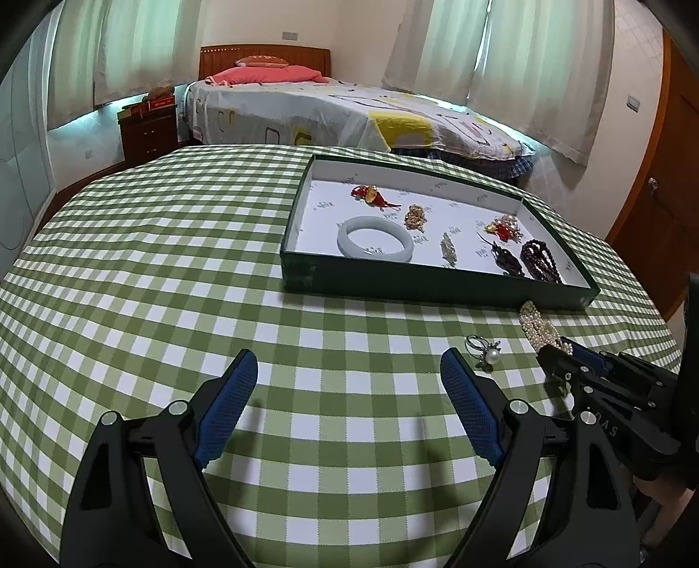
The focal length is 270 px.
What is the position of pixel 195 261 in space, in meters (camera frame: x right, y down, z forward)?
(-0.129, -0.018, 0.198)

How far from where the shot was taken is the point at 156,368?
12.7 cm

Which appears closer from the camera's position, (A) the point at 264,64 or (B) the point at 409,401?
(B) the point at 409,401

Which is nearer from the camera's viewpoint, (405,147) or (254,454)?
(254,454)

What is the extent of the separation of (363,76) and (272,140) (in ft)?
6.345

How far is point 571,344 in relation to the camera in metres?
0.162

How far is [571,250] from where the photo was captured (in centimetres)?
25.3

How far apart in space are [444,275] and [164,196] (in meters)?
0.334

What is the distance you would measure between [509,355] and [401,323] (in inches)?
3.55

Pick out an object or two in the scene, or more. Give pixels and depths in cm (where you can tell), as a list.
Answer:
- wooden nightstand (149, 131): 127.3 cm
- bed (350, 114): 52.3 cm
- tray (437, 289): 19.0 cm
- pale jade bangle (375, 238)
- wooden door (664, 197)
- green checked cloth (175, 284): 17.7 cm

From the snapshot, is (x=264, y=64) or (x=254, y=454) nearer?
(x=254, y=454)

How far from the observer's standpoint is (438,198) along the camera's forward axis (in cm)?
35.0

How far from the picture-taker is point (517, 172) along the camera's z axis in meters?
1.213

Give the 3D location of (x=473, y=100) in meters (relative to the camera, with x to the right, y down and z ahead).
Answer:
(0.845, -1.237, 1.380)

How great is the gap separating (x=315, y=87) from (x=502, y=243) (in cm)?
148.2

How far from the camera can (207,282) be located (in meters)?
0.184

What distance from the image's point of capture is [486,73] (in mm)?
1184

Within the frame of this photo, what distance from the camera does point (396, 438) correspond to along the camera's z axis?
0.125 meters
